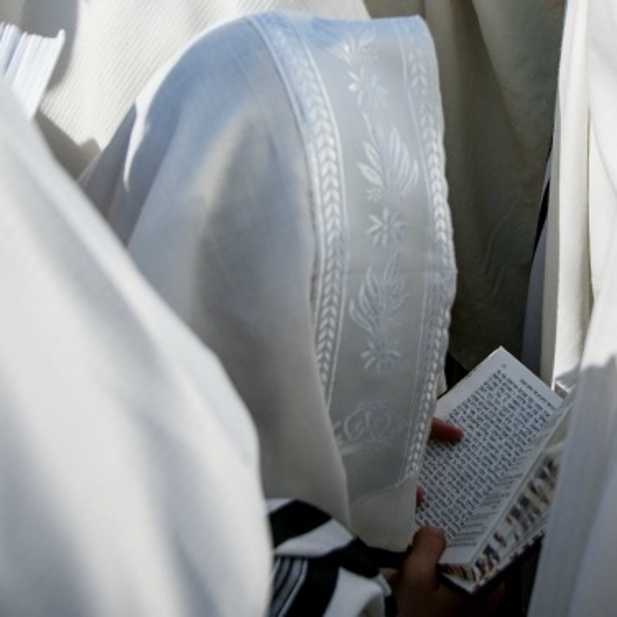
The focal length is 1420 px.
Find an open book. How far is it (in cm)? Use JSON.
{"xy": [492, 469], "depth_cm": 109.0}
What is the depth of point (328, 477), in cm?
89.4
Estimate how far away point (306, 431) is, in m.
0.88
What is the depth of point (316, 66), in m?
0.86
